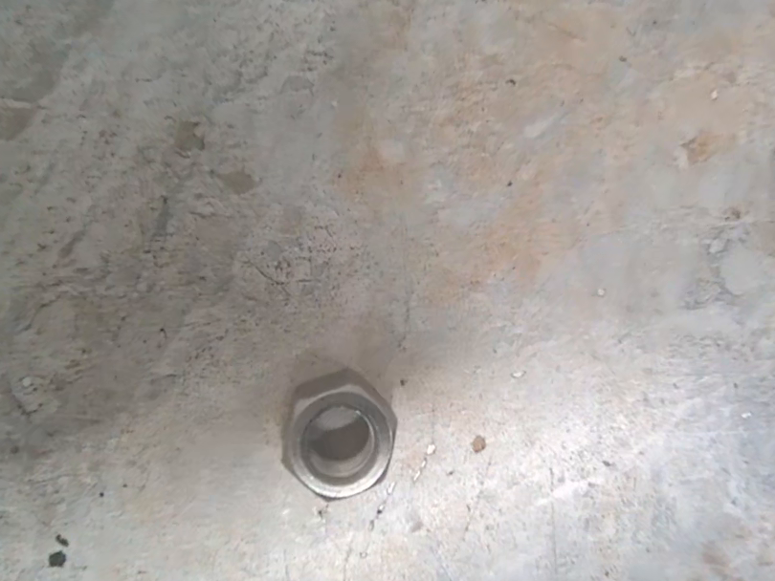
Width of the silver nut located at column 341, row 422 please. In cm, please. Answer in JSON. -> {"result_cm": 2.4}
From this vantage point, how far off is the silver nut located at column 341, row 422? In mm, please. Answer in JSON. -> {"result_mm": 146}
